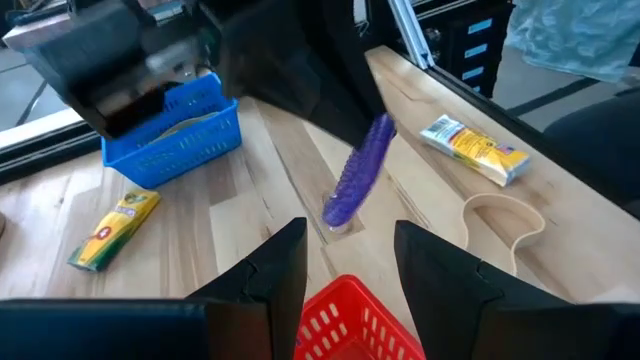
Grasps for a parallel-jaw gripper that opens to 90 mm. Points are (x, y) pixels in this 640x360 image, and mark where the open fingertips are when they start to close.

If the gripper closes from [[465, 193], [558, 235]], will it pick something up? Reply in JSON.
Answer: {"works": true}

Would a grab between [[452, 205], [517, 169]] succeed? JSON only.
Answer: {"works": false, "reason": "slips"}

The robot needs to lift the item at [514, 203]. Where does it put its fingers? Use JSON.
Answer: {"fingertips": [[448, 212], [556, 240]]}

